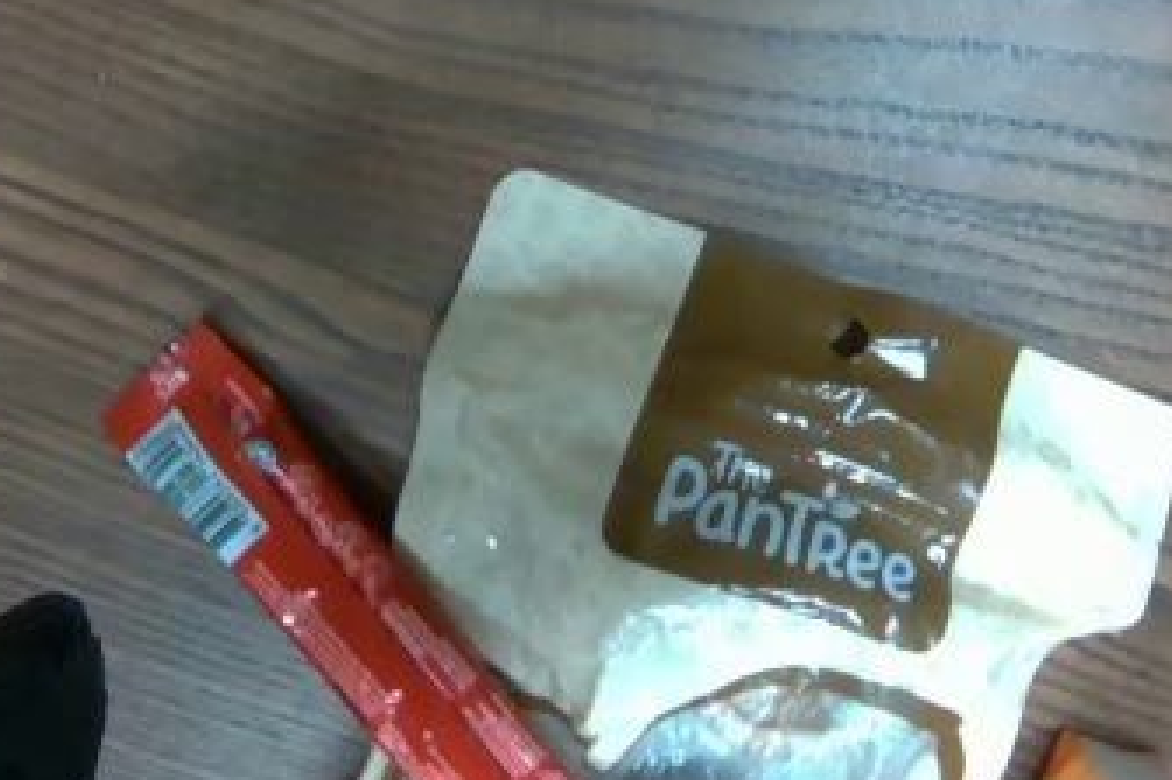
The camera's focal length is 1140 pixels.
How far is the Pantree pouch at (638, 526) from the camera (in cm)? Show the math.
Physical span ≈ 13.5 cm
Edges: (416, 442), (1031, 676)
Span in the image = √((1031 - 416)² + (676 - 442)²) = 658 px
Depth = focal length × physical span / span in the image = 1140 × 13.5 / 658 = 23.4 cm
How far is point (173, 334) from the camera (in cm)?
23.5
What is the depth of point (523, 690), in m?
0.229
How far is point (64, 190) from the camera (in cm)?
23.0
